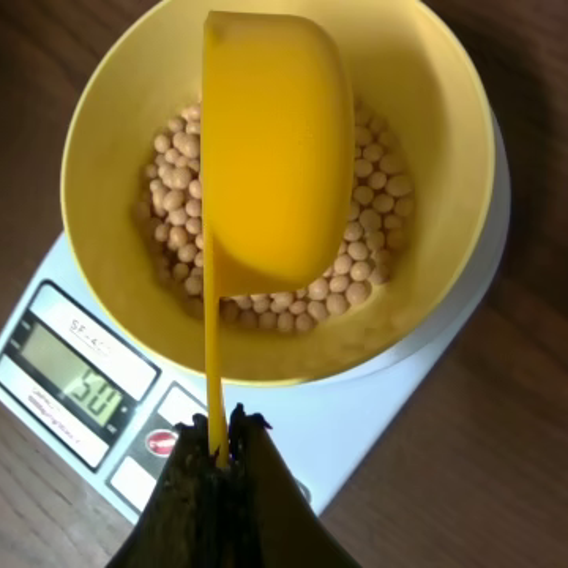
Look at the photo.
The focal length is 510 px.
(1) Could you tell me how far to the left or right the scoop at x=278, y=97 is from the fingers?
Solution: 1.4 cm right
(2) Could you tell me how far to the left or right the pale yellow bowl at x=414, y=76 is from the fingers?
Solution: 5.8 cm right
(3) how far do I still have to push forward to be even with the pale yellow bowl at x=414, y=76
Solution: 8.3 cm
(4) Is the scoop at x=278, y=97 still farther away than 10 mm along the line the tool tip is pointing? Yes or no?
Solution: yes
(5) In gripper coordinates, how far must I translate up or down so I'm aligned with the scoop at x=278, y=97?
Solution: 6.2 cm up
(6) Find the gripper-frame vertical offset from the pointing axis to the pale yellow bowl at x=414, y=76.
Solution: 6.4 cm up
